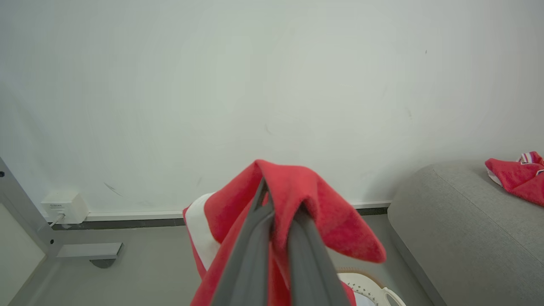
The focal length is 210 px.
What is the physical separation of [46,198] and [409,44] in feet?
3.627

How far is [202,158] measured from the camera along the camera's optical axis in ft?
2.022

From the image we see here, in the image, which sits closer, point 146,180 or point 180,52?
point 180,52

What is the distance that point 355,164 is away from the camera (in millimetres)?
703

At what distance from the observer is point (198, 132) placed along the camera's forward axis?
1.877ft

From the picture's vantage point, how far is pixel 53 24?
0.399 meters

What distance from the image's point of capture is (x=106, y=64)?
0.454 metres

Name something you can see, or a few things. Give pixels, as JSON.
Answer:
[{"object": "red garment", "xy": [297, 187]}]

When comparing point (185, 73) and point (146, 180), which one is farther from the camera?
point (146, 180)

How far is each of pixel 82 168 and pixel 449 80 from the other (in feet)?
3.580

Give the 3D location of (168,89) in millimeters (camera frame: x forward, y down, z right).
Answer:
(502, -176, -254)

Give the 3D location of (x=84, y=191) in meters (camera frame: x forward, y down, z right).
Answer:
(0.623, 0.093, -0.583)

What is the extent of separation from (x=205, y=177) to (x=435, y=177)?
663 mm

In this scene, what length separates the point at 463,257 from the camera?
1.442 ft

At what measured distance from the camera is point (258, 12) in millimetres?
442

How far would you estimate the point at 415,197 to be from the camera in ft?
1.912

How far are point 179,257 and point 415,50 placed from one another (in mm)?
895
